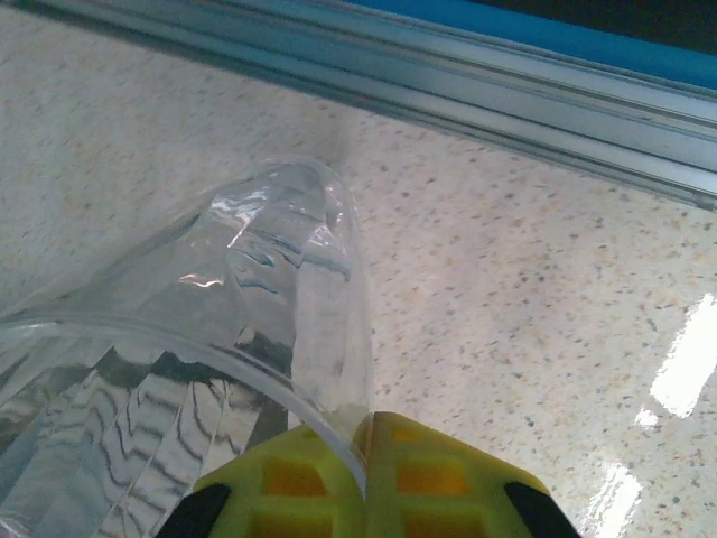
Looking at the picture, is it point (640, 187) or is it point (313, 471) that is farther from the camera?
point (640, 187)

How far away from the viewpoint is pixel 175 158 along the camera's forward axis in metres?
0.280

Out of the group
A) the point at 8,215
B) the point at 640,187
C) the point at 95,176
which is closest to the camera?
the point at 640,187

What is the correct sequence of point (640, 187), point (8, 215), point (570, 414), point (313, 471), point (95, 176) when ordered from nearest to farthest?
point (313, 471) → point (640, 187) → point (570, 414) → point (95, 176) → point (8, 215)

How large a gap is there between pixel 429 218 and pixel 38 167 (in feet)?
0.945

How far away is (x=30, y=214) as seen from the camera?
1.069ft

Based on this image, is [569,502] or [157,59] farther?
[157,59]

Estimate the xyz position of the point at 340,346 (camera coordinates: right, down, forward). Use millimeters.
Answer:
(-7, 27, 162)

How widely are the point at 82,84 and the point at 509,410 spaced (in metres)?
0.343

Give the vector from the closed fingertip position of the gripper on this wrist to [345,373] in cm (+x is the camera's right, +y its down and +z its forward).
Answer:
(-0.7, 0.2, 6.9)

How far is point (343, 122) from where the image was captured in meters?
0.244

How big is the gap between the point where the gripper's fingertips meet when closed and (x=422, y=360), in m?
0.160

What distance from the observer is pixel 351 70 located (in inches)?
9.56

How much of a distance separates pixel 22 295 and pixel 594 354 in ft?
1.315

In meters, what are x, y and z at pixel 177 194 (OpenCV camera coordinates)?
(-0.118, -0.051, 0.283)

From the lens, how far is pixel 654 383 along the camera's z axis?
213 mm

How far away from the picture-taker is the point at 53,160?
1.023ft

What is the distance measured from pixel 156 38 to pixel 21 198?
164 mm

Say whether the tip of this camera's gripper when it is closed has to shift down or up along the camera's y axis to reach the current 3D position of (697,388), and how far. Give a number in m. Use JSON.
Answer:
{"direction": "down", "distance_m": 0.020}

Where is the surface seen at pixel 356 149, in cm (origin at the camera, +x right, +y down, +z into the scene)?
(-0.2, -6.9, 24.4)

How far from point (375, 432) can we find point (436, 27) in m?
0.220

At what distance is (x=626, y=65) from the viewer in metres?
0.207

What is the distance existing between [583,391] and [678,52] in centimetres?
16.7

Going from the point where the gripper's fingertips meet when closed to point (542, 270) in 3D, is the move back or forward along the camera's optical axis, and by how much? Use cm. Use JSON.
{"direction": "forward", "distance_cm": 12.9}

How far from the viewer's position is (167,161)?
282mm

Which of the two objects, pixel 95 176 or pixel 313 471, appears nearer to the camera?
pixel 313 471

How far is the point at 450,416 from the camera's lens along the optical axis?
0.812 feet
